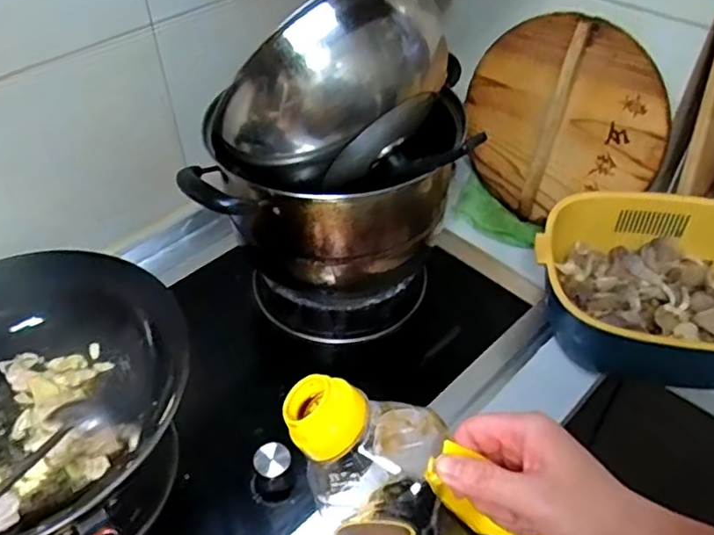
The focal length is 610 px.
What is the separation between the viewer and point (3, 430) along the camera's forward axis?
2.034ft

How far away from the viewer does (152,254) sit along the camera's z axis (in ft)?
3.193

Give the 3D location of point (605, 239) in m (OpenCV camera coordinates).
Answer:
(0.350, -0.040, 0.868)

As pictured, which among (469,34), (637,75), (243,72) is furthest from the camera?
(469,34)

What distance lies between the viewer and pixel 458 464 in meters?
0.364

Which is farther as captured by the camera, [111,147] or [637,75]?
[111,147]

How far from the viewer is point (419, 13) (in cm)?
62.2

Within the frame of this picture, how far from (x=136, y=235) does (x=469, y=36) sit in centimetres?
62.6

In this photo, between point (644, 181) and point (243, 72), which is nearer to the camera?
point (243, 72)

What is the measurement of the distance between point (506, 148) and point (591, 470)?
0.676m

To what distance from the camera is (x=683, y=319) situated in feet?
2.607

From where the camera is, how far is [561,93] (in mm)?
871

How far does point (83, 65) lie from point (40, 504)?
1.880 ft

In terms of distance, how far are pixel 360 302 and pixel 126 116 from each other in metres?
0.444

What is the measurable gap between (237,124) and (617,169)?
547 mm

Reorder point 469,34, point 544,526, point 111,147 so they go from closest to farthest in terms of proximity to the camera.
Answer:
point 544,526 → point 111,147 → point 469,34

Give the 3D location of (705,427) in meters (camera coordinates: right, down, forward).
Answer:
(0.449, 0.206, 0.801)

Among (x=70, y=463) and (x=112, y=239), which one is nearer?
(x=70, y=463)

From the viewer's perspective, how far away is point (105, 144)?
2.931ft

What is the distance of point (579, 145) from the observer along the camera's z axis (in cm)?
88.7

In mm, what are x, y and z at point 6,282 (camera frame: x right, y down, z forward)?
(-382, 16, 660)

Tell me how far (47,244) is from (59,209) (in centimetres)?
5.6

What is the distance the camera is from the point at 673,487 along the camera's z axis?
861 mm
